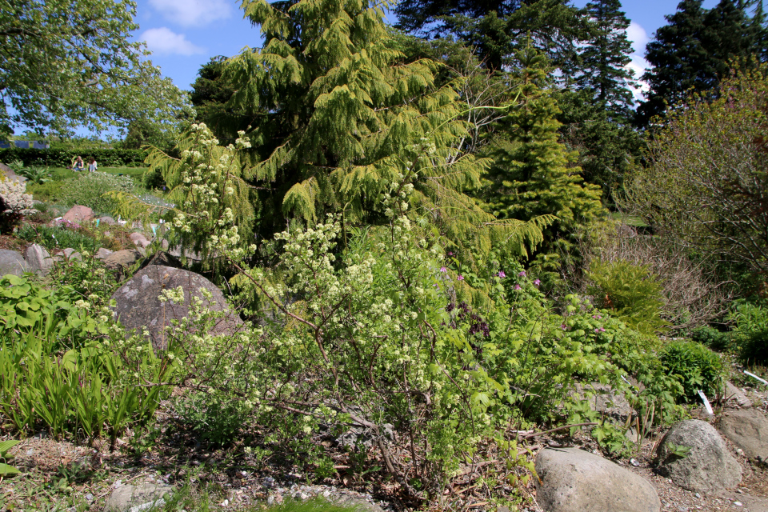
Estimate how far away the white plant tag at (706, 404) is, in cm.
441.0
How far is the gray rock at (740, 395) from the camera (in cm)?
468.0
